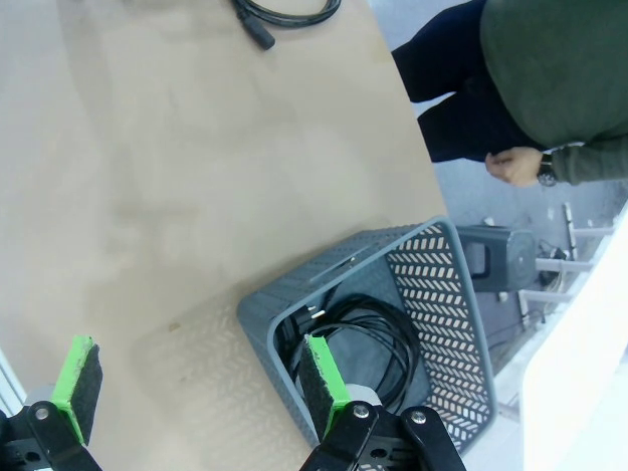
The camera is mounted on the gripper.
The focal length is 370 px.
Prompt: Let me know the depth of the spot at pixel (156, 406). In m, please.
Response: 0.364

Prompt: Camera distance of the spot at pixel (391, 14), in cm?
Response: 137.6

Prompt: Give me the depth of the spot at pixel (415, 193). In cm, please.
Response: 38.6

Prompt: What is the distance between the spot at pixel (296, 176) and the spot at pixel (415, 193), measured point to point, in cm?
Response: 12.9

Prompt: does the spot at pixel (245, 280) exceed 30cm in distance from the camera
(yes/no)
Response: Yes.

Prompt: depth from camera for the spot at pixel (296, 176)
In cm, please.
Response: 38.5

